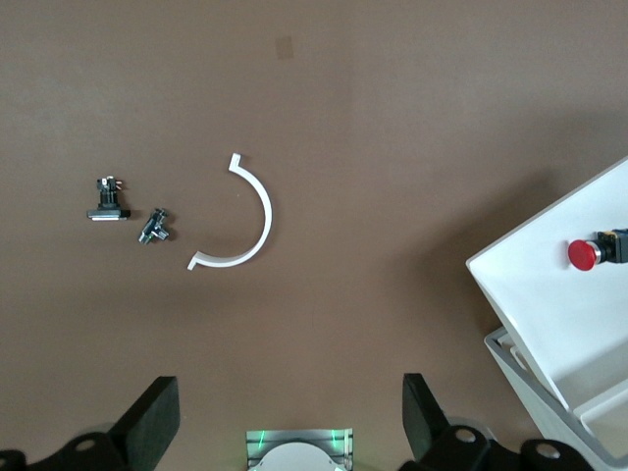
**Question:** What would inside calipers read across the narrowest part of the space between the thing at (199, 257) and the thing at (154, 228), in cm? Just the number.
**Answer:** 4.7

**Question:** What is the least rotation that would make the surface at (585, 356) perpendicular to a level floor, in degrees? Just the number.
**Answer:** 68

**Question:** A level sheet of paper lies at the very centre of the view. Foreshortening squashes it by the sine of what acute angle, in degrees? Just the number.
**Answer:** 77

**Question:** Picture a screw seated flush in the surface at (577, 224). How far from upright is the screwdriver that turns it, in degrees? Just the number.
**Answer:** 5

